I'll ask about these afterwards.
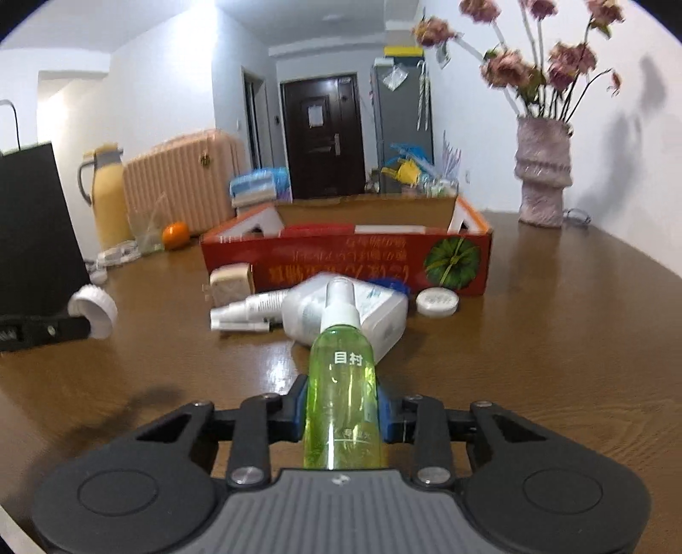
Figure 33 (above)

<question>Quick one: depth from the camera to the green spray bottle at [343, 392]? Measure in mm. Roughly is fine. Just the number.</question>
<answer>115</answer>
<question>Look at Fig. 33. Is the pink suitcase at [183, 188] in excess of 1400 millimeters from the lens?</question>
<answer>no</answer>
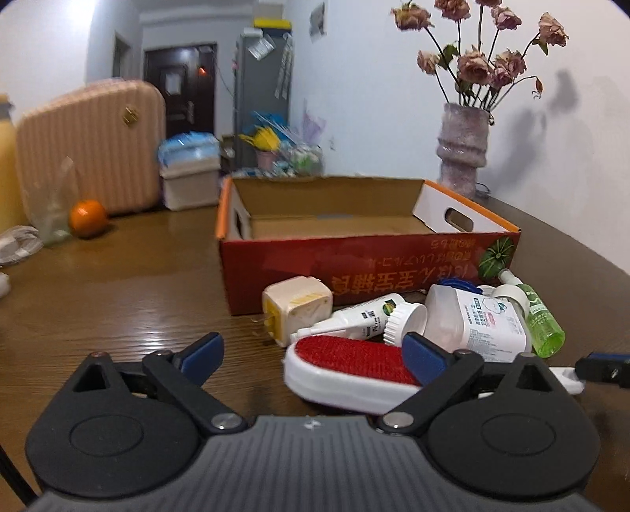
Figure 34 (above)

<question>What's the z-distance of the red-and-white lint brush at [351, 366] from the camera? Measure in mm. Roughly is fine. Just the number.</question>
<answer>153</answer>
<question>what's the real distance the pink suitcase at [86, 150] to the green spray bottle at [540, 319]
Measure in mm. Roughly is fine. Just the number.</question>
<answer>647</answer>
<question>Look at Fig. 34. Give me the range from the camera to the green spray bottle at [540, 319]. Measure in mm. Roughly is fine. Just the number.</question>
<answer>205</answer>
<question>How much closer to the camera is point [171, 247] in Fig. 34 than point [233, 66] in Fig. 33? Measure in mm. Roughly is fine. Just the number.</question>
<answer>2168</answer>
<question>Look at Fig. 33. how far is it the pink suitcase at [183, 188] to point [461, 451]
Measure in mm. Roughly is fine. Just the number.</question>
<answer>712</answer>
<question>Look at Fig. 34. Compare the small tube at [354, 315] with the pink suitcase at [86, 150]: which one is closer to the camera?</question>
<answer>small tube</answer>
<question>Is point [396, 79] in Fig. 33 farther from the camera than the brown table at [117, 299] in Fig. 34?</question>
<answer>yes</answer>
